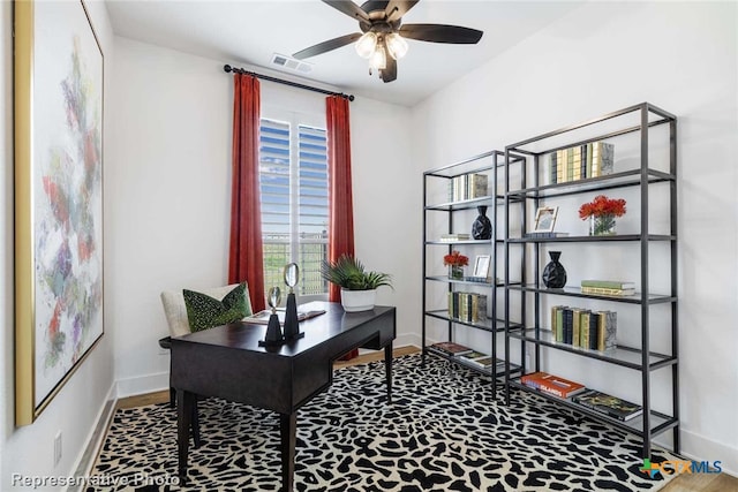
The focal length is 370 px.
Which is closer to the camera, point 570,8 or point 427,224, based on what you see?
point 570,8

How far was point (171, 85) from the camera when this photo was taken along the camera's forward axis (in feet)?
10.5

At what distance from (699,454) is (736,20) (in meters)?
2.36

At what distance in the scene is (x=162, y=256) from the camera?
124 inches

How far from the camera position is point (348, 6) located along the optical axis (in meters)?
1.93

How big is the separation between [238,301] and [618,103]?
303 cm

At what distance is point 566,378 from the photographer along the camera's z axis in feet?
9.09

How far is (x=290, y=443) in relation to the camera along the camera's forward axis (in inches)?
63.9

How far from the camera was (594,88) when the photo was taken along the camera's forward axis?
8.50 ft

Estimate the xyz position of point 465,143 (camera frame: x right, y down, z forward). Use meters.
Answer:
(0.98, -1.04, 3.73)

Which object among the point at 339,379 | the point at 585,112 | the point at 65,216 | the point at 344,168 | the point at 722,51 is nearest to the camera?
the point at 65,216

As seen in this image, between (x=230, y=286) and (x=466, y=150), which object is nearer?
(x=230, y=286)

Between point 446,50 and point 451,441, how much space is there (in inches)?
120

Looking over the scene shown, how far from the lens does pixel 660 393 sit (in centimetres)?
225

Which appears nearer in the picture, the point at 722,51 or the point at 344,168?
the point at 722,51

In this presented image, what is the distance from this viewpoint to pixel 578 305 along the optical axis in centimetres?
273

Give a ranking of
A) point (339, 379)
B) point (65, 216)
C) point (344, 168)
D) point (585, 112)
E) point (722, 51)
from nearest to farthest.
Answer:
point (65, 216) → point (722, 51) → point (585, 112) → point (339, 379) → point (344, 168)

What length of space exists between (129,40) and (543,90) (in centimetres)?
340

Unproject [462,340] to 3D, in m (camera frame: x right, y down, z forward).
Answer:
(0.97, 0.97, 3.78)

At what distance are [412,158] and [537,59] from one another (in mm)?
1786

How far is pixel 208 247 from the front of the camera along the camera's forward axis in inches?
131

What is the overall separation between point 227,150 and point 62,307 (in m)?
2.18

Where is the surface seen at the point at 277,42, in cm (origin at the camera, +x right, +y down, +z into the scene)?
(-77, -171, 308)
